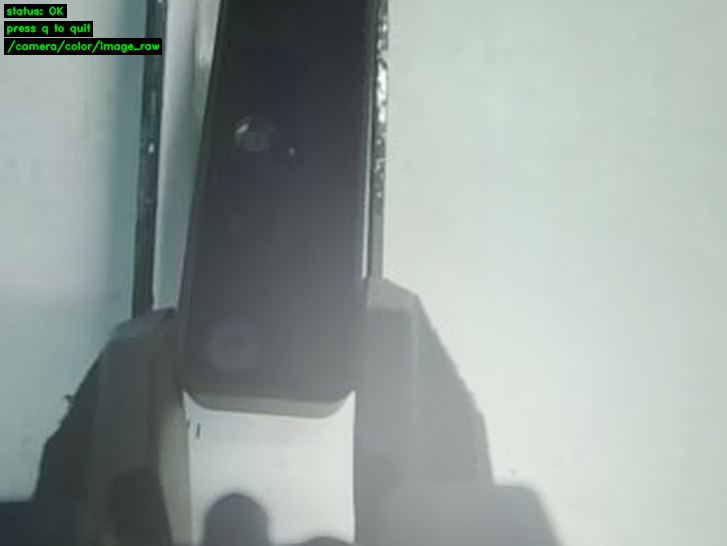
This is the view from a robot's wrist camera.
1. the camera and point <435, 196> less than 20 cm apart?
yes
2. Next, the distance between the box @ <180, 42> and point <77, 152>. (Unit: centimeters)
3.3 cm
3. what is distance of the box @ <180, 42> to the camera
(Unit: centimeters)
13.3 cm
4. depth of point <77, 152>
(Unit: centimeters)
14.4 cm
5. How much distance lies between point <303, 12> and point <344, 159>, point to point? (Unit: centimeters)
3.1 cm
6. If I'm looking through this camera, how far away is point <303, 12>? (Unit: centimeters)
13.0 cm
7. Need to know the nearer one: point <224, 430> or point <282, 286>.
point <282, 286>
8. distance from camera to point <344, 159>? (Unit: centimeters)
12.0 cm
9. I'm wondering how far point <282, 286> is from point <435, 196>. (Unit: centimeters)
6.7 cm
